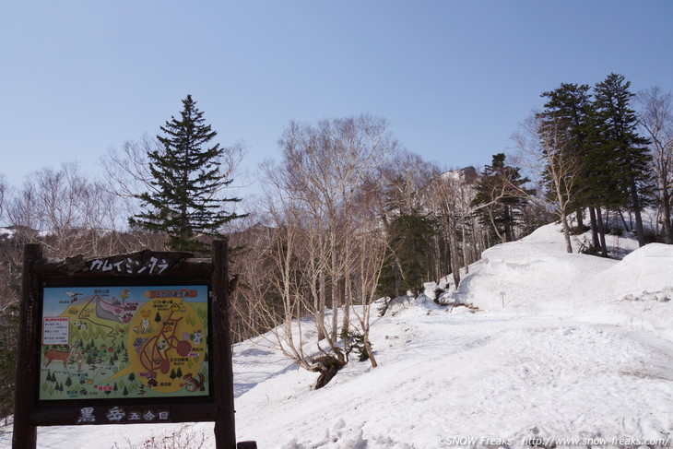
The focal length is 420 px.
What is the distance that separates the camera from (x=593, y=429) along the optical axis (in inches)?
193

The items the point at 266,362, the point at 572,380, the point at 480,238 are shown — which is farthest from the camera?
the point at 480,238

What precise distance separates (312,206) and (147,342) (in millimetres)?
14517

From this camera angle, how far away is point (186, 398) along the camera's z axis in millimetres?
3904

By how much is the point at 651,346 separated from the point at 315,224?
12445 millimetres

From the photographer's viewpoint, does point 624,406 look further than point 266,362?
No

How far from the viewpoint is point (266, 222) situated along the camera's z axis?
70.2ft

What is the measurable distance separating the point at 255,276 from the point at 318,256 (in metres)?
7.14

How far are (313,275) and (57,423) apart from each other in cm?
938

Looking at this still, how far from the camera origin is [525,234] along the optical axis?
166 ft

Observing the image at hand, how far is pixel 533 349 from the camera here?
9.31 m

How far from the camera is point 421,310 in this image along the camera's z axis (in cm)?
2531

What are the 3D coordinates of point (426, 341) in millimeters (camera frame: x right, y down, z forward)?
(2957, 3852, 13773)

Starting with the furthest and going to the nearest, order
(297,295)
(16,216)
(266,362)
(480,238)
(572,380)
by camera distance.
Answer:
(480,238)
(16,216)
(266,362)
(297,295)
(572,380)

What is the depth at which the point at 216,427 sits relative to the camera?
3.83 metres

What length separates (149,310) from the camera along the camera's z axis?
4020mm

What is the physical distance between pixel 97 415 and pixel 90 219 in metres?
24.4

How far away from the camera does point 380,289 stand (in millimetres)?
28328

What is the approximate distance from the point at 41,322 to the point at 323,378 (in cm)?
919

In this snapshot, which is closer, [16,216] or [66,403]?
[66,403]

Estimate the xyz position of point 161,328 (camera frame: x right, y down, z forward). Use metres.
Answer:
(-1.67, 1.00, 4.00)

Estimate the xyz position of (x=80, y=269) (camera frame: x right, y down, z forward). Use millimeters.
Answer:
(-2427, 429, 3973)

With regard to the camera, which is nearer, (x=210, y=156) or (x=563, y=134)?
(x=210, y=156)
